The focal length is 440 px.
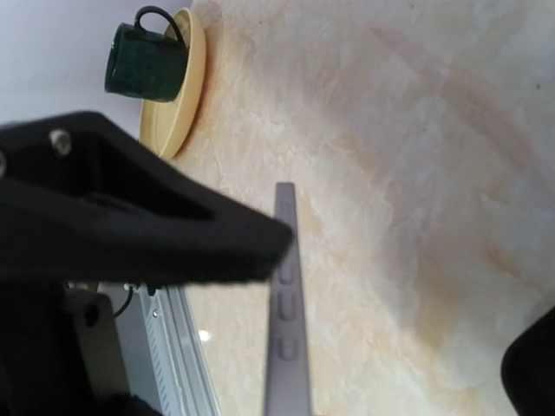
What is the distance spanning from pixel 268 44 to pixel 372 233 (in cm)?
20.4

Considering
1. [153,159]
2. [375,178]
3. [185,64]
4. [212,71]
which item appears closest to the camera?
[153,159]

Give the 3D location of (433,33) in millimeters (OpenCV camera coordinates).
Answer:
(77, -84, 197)

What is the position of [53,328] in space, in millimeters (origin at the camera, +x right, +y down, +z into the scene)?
(-69, 38, 128)

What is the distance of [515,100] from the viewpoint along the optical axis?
157 millimetres

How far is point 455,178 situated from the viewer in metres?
0.179

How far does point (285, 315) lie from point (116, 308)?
68.1 centimetres

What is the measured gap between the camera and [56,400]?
129mm

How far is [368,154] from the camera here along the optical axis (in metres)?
0.229

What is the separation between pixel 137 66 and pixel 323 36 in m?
0.290

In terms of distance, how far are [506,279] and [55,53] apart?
2.139 feet

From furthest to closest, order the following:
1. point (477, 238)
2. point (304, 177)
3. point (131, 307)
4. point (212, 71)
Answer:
point (131, 307) > point (212, 71) > point (304, 177) > point (477, 238)

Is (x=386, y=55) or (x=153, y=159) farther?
(x=386, y=55)

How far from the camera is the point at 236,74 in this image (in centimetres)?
39.9

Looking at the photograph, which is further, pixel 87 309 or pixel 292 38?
pixel 292 38

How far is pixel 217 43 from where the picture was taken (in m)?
0.459

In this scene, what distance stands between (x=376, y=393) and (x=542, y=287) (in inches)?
3.83

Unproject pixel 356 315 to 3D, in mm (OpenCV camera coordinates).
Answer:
(43, 55, 221)

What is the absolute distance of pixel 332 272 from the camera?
243 mm

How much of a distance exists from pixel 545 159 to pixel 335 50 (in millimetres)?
159

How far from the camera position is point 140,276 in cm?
7.6

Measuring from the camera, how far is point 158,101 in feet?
1.814
